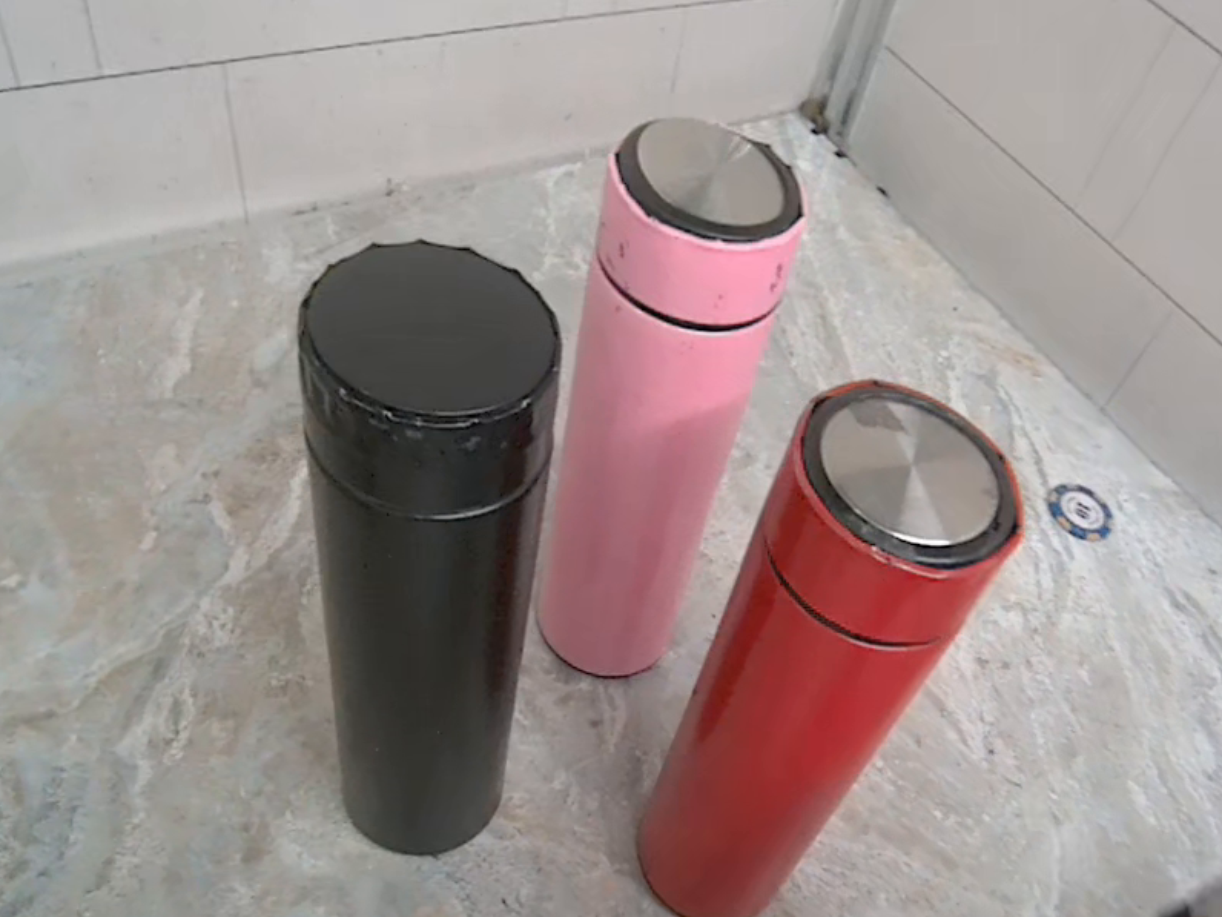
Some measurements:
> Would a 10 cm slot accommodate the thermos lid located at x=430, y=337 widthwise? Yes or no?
yes
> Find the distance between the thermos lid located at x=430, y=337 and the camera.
9.7 in
